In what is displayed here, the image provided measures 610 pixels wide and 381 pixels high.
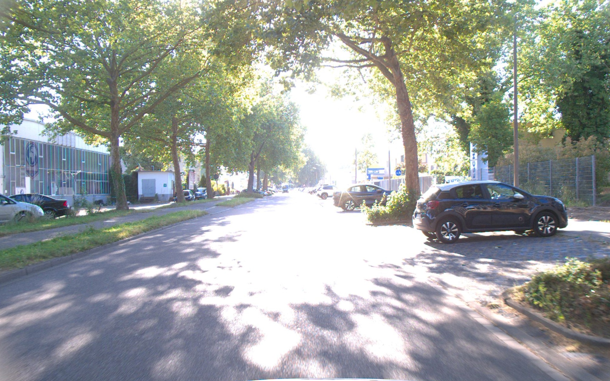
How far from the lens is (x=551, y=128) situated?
51.2m

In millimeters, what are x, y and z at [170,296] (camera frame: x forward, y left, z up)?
(6999, 1824, -1364)

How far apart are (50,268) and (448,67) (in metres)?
12.7

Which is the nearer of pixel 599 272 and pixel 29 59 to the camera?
pixel 599 272

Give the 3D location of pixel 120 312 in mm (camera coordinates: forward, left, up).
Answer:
(6086, 2165, -1370)

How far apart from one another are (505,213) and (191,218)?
16.6 metres

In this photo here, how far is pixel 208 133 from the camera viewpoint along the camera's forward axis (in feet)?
175

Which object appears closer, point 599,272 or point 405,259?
point 599,272

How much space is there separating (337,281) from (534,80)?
40643 mm

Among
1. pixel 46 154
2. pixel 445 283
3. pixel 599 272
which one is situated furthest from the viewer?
pixel 46 154

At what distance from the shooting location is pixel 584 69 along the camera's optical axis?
4618cm

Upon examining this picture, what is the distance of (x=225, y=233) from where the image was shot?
1679 centimetres

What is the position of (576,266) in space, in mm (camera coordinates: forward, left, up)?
(6193, -3272, -876)

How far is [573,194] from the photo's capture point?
24.0m

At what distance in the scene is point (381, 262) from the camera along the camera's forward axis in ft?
33.2

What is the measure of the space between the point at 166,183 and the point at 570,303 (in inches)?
2584

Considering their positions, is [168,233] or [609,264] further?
[168,233]

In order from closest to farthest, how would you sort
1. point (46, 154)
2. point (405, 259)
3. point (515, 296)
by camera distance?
1. point (515, 296)
2. point (405, 259)
3. point (46, 154)

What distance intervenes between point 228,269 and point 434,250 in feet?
16.2

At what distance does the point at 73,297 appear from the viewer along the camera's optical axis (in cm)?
733

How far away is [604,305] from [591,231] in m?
8.56

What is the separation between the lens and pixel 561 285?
5.76 meters

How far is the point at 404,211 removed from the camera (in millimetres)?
20156
